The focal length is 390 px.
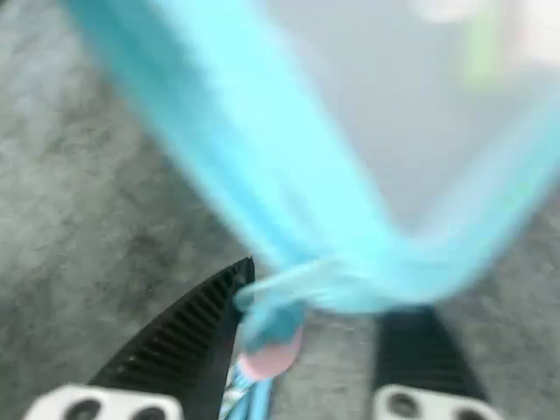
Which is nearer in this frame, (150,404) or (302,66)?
(150,404)

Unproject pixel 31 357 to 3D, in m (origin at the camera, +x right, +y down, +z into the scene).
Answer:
(-0.108, 0.062, 0.166)

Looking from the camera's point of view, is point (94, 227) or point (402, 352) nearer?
point (402, 352)

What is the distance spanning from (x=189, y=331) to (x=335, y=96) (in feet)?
0.360

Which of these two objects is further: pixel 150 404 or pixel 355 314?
pixel 355 314

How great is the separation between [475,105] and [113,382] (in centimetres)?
15.8

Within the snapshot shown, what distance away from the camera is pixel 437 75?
16.2 cm

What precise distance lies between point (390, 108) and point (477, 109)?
0.035 m

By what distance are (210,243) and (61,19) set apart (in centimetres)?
11.4

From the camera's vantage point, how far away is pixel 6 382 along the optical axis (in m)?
0.166

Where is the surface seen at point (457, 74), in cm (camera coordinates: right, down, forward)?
(6.9, -5.5, 16.1)

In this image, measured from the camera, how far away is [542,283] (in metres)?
0.160

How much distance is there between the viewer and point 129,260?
0.164 meters

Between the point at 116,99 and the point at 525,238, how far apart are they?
0.580ft

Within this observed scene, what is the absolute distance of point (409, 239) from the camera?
0.527ft

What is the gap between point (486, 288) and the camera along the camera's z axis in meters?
0.160

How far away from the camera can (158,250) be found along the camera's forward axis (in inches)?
6.44

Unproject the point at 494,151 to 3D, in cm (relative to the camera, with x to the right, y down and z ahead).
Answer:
(8.3, -2.4, 16.0)

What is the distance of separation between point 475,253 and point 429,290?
0.024 metres

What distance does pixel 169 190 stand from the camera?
164 millimetres

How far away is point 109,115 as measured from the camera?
165 millimetres
